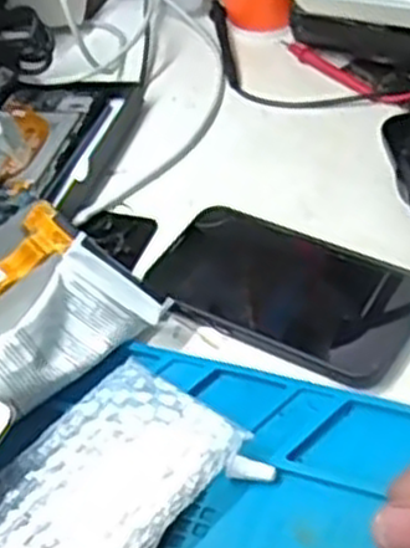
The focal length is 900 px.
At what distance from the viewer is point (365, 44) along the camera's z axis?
60.5cm

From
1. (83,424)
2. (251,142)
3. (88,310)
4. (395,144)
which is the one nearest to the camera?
(83,424)

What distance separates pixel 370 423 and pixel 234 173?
219 millimetres

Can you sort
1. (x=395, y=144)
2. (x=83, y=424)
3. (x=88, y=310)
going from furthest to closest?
(x=395, y=144) > (x=88, y=310) > (x=83, y=424)

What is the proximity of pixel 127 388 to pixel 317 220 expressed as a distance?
6.18 inches

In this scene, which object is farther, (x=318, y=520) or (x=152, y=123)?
(x=152, y=123)

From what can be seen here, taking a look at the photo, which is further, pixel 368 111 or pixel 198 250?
pixel 368 111

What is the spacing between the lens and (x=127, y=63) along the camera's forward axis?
0.683 m

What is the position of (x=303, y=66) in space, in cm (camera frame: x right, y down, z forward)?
(7.0, -14.5, 63.5)

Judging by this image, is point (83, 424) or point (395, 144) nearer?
point (83, 424)

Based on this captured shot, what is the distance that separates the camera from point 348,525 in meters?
0.381

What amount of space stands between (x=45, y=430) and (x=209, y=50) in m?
0.344

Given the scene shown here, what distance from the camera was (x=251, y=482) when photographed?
1.338 feet

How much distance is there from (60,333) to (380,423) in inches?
6.66

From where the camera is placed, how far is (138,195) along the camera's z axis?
1.888ft

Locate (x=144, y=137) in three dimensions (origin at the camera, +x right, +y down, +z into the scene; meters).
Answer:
(-0.040, -0.091, 0.617)

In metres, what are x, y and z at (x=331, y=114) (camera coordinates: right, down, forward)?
(0.083, -0.104, 0.593)

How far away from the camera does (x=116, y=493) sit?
401mm

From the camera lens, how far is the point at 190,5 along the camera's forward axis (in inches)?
27.75

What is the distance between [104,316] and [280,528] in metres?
0.155

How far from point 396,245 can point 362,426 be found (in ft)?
0.373

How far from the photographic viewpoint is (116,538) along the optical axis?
0.389 m

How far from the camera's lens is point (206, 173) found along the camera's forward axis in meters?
0.582
